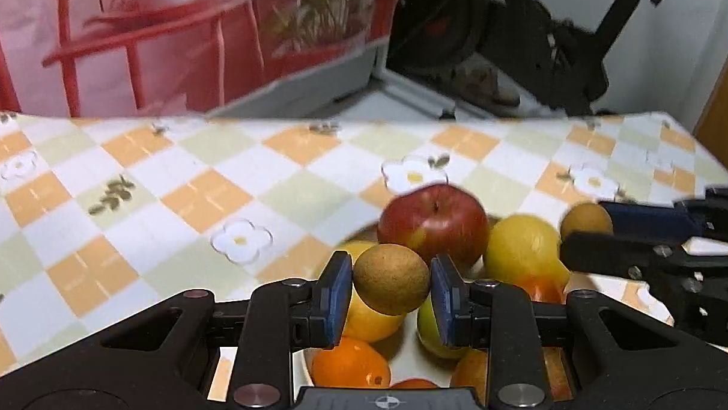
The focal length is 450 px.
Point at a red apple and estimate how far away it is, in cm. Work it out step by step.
Position in the image: (435, 218)
Opposite edges: (389, 202), (486, 243)
Span in pixels = sqrt((486 - 389)^2 + (243 - 202)^2) = 105 px
Physical span ≈ 6.5 cm
Depth = focal length * physical span / span in pixels = 450 * 6.5 / 105 = 27.9 cm
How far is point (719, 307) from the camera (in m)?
0.110
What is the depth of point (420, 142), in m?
0.431
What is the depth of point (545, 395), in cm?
6.1
